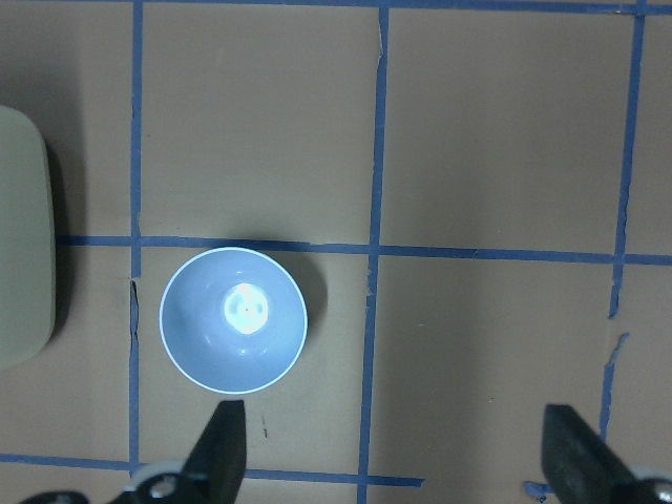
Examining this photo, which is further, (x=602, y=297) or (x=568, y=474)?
(x=602, y=297)

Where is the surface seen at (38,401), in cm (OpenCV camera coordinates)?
(-32.0, 15.7, 51.6)

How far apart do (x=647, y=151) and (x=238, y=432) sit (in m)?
0.48

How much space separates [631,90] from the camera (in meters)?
0.46

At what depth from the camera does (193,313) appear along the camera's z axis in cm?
47.6

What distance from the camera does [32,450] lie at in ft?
1.71

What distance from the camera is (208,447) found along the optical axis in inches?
4.68

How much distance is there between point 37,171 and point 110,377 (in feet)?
0.72

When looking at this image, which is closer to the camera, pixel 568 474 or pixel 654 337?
pixel 568 474

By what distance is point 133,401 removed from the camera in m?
0.51

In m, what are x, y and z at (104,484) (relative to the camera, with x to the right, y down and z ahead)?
(-0.252, 0.248, 0.522)

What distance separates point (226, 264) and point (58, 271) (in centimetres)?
18.5

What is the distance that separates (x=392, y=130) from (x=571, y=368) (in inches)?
11.68

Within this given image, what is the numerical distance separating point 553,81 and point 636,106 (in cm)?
8.2

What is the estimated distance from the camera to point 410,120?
0.47 metres

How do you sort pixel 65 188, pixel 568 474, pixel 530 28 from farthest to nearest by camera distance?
pixel 65 188 → pixel 530 28 → pixel 568 474

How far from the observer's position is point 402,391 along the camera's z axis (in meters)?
0.50

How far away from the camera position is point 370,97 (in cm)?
47.3

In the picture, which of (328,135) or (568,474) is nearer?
(568,474)

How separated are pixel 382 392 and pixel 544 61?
1.181 feet

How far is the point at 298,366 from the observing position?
19.78 inches

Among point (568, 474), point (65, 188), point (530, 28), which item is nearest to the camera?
point (568, 474)

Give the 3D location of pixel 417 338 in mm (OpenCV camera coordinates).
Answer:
(80, 85, 492)
